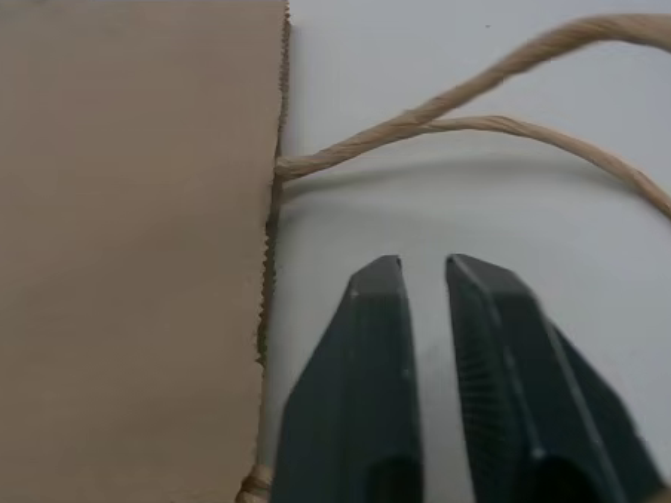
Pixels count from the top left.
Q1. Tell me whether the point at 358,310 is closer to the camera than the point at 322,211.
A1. Yep.

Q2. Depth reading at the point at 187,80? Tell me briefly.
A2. Estimated at 14.0 cm.

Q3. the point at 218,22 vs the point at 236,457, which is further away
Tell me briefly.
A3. The point at 218,22, it's more distant.

